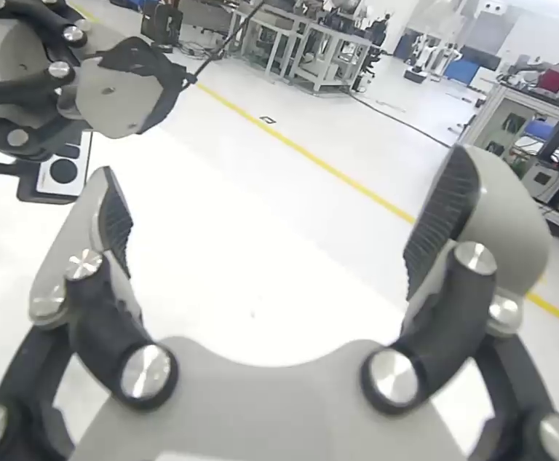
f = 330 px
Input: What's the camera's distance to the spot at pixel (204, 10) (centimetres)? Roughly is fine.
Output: 353 centimetres
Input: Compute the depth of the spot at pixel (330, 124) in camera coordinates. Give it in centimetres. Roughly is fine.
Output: 307 centimetres
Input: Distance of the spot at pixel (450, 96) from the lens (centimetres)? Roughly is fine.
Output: 565 centimetres
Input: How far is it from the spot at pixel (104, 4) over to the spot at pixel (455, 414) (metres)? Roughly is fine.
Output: 5.01 metres
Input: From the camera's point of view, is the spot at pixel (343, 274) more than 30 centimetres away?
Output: Yes
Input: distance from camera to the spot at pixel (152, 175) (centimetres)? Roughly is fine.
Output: 56 centimetres
